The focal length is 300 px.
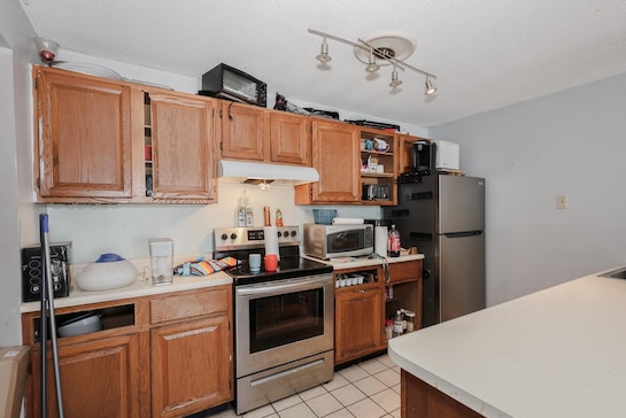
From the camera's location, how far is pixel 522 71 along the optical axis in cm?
218

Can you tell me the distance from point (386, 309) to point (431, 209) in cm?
113

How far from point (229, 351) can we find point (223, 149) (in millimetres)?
1356

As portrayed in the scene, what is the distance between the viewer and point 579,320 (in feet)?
3.26

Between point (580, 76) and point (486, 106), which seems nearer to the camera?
point (580, 76)

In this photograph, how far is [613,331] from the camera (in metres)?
0.90

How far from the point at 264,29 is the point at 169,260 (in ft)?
4.80

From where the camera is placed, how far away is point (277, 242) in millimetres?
2452

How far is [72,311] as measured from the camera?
160cm

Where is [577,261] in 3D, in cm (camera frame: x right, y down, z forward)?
(219, 43, 236)

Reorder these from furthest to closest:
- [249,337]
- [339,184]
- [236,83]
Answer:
[339,184] > [236,83] > [249,337]

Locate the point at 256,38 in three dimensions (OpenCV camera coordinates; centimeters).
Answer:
(-33, -101, 186)

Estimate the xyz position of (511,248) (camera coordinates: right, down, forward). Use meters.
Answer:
(1.94, 0.39, 2.82)

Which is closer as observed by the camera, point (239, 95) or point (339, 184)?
point (239, 95)

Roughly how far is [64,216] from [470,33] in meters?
2.71

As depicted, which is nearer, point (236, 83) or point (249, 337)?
point (249, 337)

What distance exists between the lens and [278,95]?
98.0 inches

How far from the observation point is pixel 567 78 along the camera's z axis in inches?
89.4

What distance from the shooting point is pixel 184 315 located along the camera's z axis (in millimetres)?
1829

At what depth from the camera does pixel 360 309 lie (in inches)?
97.2

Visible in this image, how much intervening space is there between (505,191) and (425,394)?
273cm

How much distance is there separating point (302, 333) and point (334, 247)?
729 millimetres

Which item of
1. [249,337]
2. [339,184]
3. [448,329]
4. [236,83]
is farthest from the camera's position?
[339,184]
